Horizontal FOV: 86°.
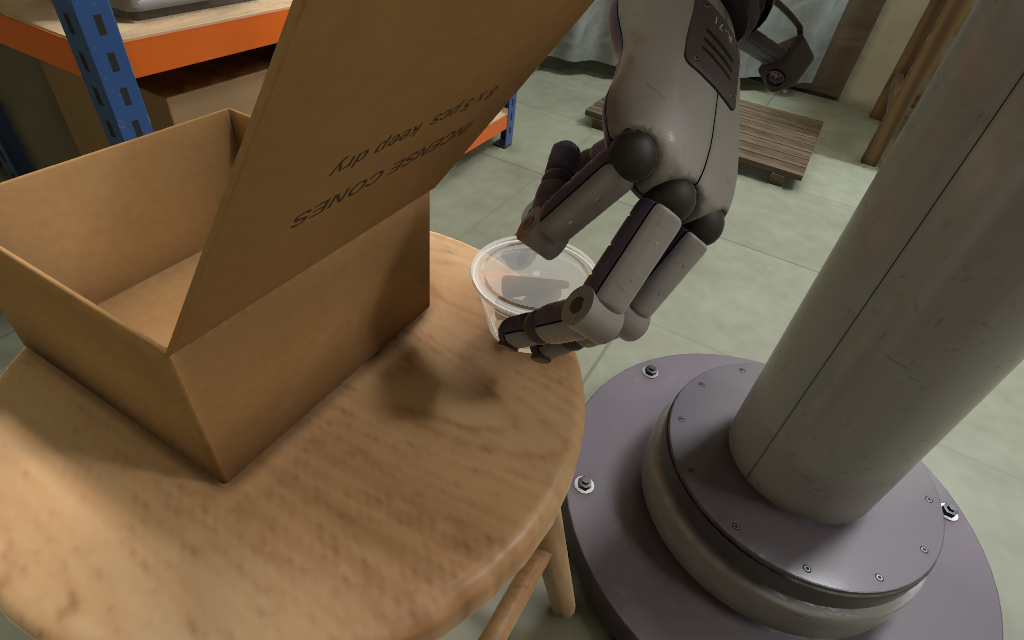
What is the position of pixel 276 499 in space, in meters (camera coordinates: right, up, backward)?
(-0.099, -0.076, -0.233)

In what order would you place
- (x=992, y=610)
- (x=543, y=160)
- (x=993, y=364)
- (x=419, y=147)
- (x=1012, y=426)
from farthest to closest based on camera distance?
(x=543, y=160)
(x=1012, y=426)
(x=992, y=610)
(x=993, y=364)
(x=419, y=147)

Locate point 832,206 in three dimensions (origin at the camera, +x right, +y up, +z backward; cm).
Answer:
(85.9, 30.4, -147.9)

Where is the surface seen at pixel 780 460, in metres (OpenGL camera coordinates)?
(0.283, -0.148, -0.582)

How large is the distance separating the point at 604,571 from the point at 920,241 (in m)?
0.46

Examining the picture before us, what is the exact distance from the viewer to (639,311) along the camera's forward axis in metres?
0.23

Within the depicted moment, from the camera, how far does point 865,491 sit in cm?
55.6

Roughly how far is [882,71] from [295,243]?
252.0cm

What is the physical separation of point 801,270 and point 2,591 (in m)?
1.34

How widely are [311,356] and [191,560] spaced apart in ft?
0.30

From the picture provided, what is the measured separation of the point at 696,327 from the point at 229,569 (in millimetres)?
956

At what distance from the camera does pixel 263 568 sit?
0.21 metres

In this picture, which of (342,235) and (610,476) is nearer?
(342,235)

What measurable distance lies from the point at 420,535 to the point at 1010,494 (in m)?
1.00

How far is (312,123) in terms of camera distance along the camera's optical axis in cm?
10.9

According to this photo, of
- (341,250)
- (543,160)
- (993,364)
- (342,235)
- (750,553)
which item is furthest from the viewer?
(543,160)

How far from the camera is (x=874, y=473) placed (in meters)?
0.54

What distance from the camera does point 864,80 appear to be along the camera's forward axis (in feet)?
6.83

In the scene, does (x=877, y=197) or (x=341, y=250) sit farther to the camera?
(x=877, y=197)

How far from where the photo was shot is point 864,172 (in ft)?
5.48

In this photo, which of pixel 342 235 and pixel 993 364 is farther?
pixel 993 364

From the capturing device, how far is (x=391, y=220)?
0.857 feet

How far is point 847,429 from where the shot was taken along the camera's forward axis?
51.3cm
